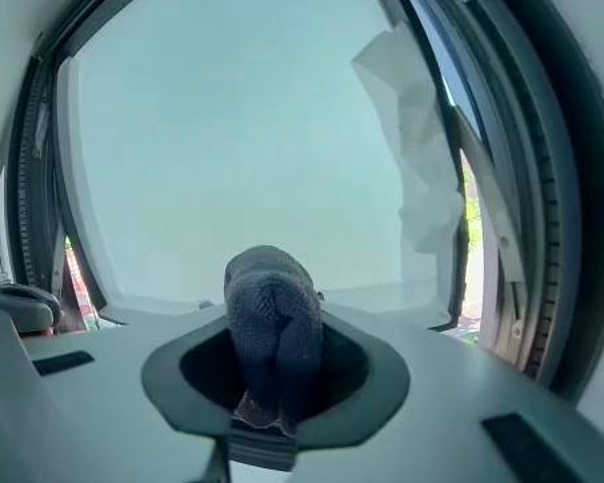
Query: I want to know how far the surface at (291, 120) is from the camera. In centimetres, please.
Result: 24.5 centimeters.
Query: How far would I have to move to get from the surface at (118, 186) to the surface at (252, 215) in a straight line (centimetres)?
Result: 31.8 centimeters.
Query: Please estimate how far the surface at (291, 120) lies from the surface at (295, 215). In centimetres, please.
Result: 13.5 centimeters.
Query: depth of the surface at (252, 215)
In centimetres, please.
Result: 29.6 centimeters.
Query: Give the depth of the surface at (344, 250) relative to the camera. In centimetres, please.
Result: 29.5 centimeters.
